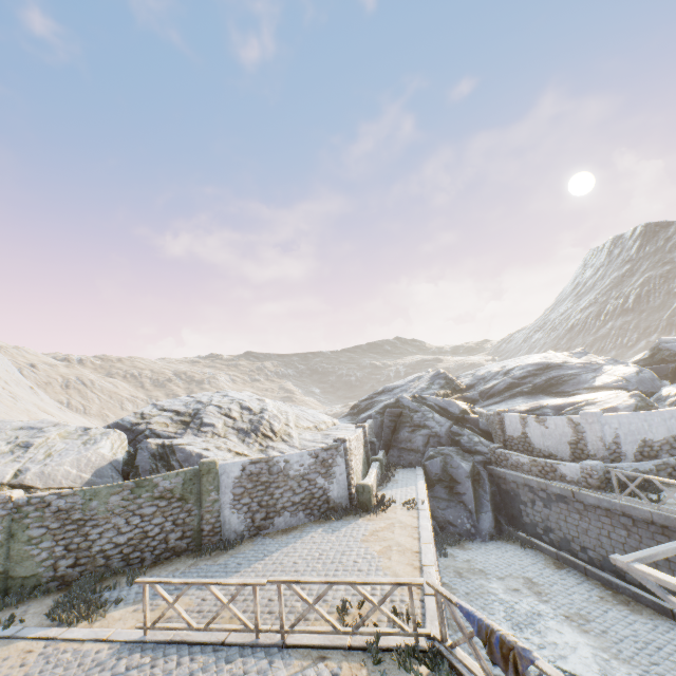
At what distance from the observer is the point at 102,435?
53.8ft

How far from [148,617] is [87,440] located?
10567mm

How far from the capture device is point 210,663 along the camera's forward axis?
7.03 metres

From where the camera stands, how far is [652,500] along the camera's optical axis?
12.6 m

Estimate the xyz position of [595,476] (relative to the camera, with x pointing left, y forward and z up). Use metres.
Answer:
(-10.82, 14.22, -5.84)

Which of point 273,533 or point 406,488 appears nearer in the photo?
point 273,533

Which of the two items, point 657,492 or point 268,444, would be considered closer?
point 657,492

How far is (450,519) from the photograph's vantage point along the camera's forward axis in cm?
1909

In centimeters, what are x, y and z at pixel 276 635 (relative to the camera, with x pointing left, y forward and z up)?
(139, 759, -667)

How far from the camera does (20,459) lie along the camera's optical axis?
13430mm

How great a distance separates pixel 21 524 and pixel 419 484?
16.3m

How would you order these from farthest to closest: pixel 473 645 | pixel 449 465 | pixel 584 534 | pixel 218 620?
pixel 449 465, pixel 584 534, pixel 218 620, pixel 473 645

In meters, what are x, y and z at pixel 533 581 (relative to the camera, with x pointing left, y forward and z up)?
(-8.17, 14.10, -10.16)

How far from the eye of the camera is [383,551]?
436 inches

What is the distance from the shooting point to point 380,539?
1205cm

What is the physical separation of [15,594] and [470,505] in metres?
19.7

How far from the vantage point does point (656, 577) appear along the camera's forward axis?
8734mm

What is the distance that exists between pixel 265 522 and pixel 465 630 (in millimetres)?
9614

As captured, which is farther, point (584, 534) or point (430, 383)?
point (430, 383)

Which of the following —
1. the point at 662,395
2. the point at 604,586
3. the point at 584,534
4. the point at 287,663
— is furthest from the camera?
the point at 662,395

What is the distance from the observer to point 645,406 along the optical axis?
781 inches

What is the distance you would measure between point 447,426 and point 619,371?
54.6ft

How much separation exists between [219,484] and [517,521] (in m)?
15.6
